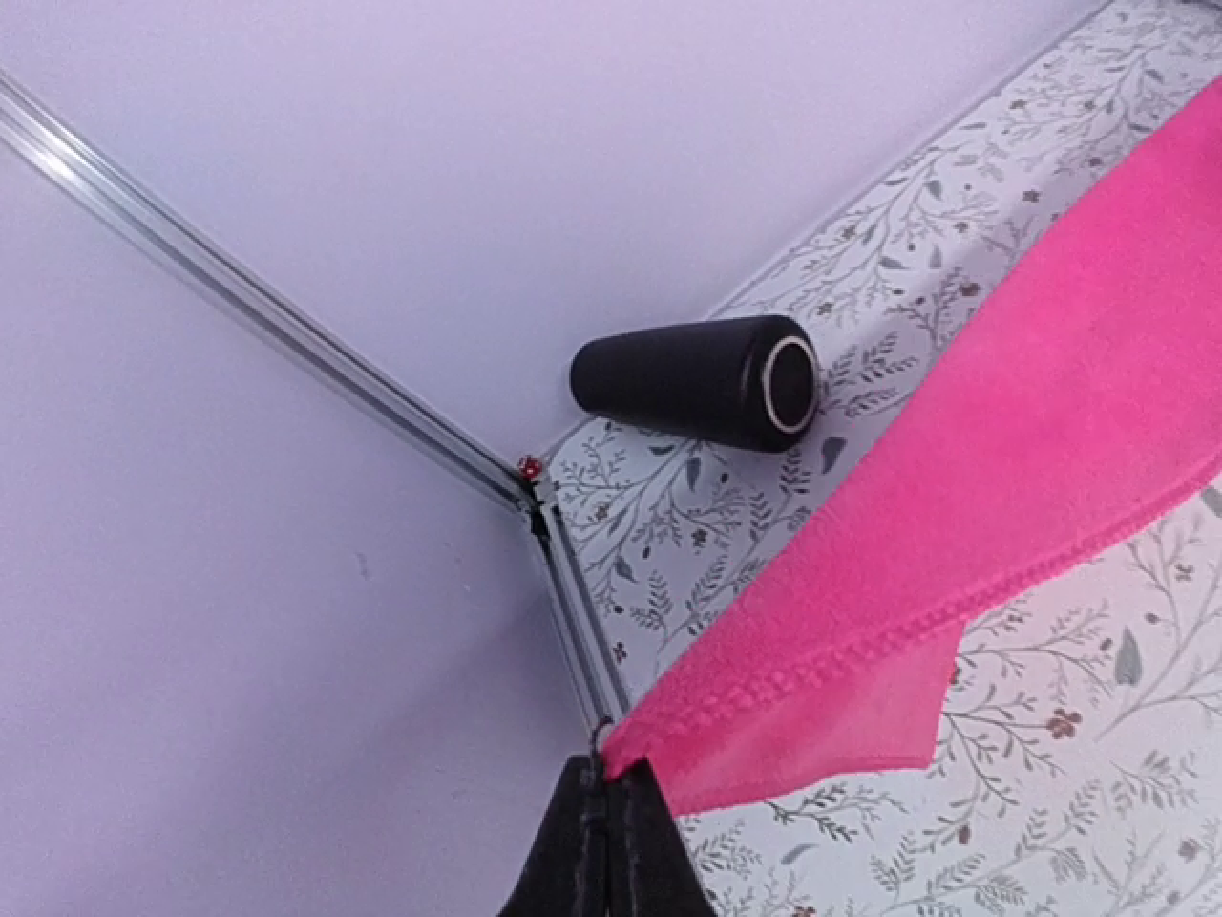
How much jaw opening does the black cylinder at (736, 381) require? 83 millimetres
